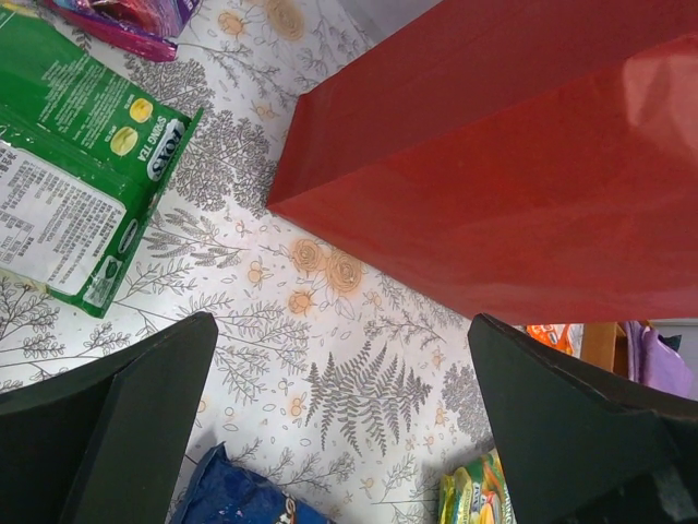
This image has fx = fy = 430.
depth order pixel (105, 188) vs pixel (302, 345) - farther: pixel (302, 345)
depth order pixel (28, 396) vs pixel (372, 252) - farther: pixel (372, 252)
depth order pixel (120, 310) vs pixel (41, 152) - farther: pixel (120, 310)
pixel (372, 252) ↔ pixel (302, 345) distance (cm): 9.5
